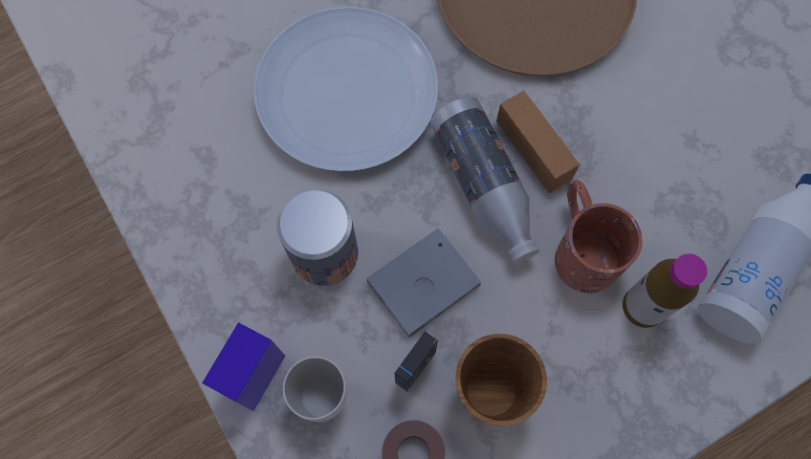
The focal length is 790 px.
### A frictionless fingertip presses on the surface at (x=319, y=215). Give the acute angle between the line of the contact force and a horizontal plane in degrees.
90 degrees

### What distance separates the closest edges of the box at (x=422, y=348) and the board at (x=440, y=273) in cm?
1.5 centimetres

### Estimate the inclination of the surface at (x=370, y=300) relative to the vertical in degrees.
90 degrees

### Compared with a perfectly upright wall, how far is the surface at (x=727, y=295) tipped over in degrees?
52 degrees

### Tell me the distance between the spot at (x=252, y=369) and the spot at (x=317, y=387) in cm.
10.5 centimetres

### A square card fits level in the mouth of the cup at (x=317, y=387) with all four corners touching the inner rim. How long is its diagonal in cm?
5.7 centimetres

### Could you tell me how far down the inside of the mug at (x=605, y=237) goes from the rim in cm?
8.1 centimetres

